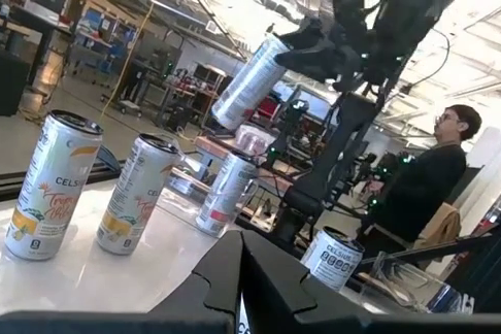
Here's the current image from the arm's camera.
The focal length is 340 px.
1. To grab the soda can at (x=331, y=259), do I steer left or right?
right
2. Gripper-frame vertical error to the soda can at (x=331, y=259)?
down: 0.153 m
